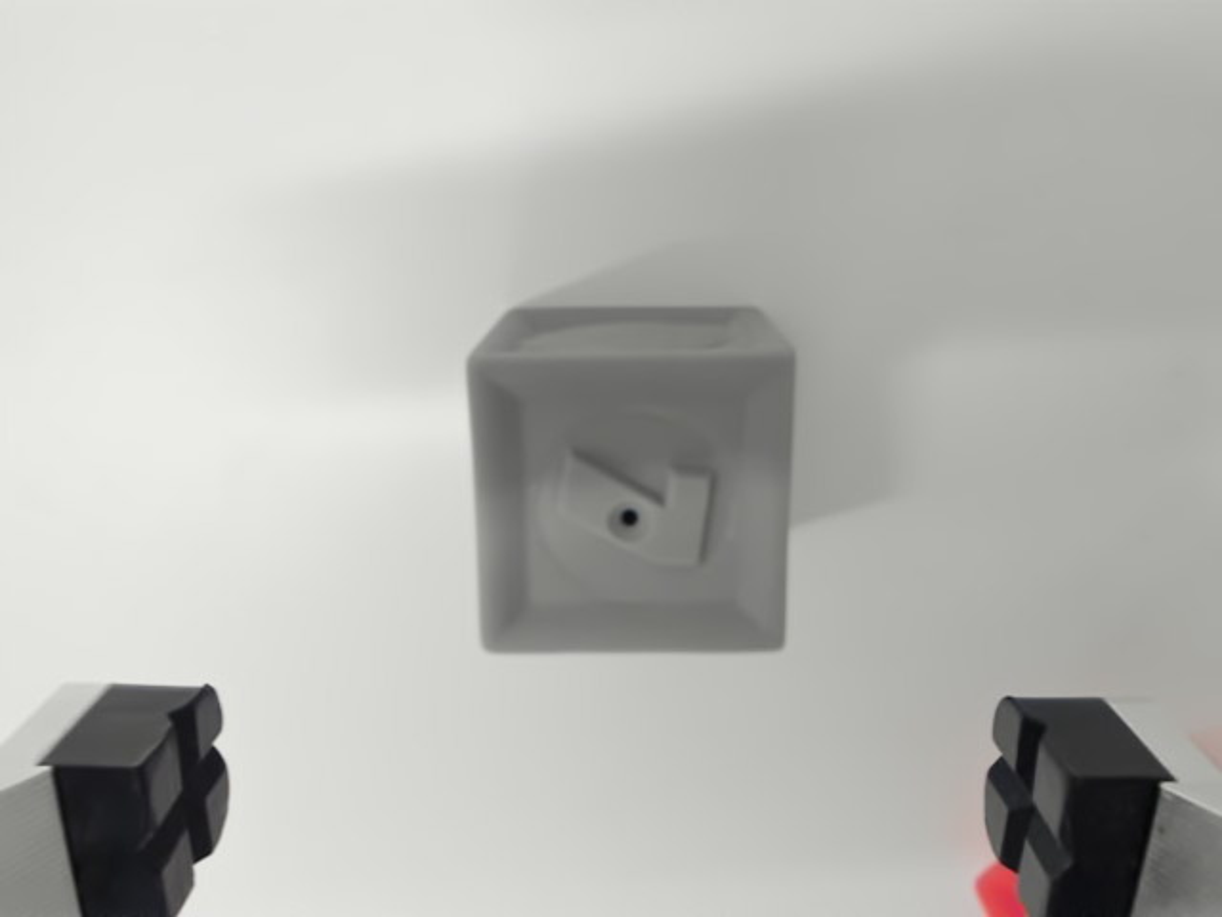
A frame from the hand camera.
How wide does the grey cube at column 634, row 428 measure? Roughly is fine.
About 0.05 m.
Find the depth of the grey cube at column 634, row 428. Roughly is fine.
About 0.16 m.
